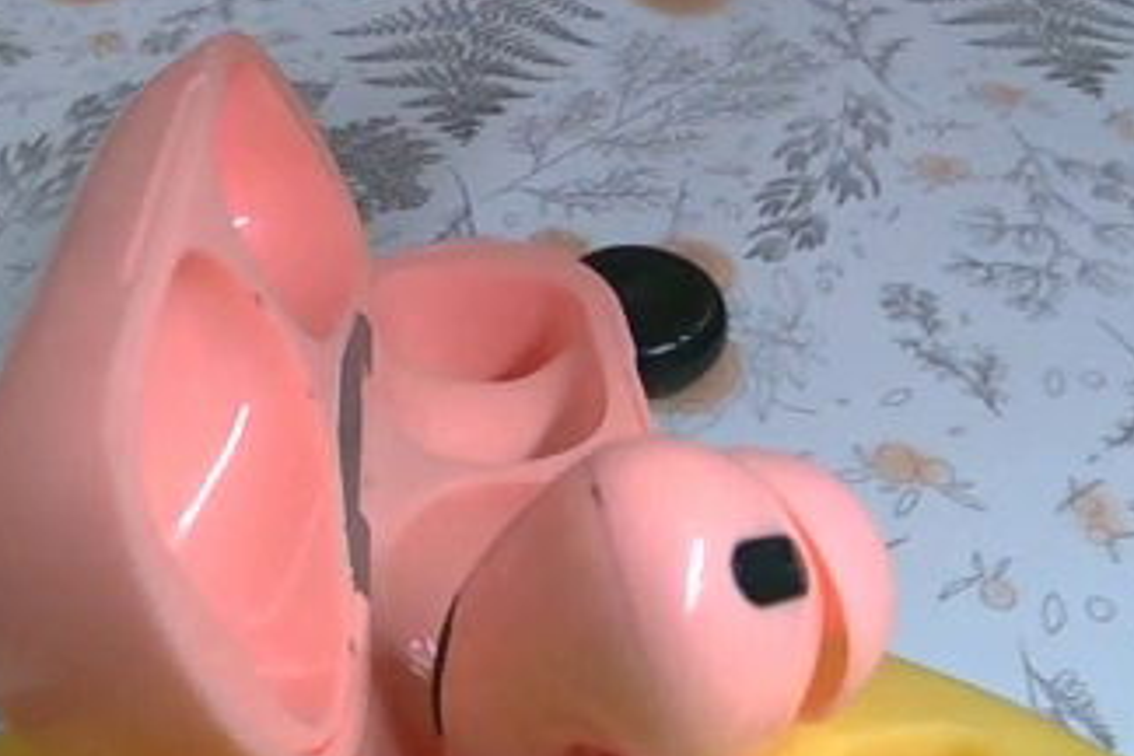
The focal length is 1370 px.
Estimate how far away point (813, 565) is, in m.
0.06
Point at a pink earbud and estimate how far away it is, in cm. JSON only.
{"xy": [673, 603], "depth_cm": 5.4}
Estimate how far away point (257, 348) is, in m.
0.07
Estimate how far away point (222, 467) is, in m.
0.07
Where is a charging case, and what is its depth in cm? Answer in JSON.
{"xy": [481, 341], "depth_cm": 10.5}
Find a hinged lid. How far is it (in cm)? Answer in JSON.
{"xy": [183, 383], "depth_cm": 6.5}
